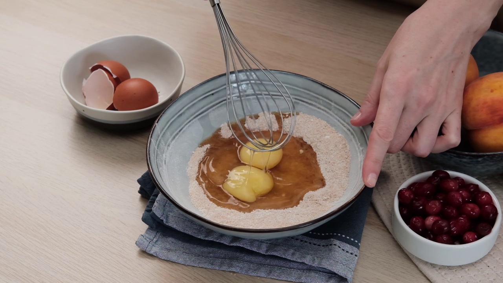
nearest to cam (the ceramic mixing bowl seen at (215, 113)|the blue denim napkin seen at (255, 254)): the blue denim napkin
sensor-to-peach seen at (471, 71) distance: 670 millimetres
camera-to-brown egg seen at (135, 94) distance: 712 millimetres
